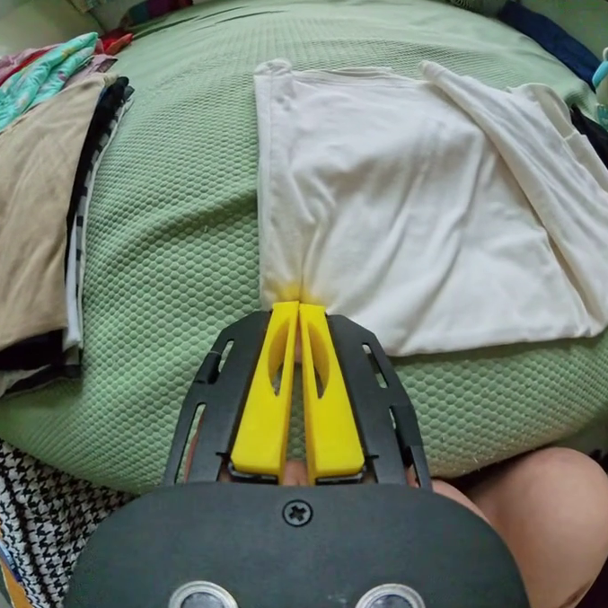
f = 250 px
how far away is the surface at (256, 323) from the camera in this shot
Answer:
10.6 cm
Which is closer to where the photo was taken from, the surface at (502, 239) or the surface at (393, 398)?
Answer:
the surface at (393, 398)
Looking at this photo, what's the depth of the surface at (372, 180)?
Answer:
14.5 cm
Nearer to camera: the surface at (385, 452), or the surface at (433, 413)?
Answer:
the surface at (385, 452)
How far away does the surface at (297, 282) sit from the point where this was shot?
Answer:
13.7 cm
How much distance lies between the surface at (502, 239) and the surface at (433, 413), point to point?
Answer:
12.0 cm
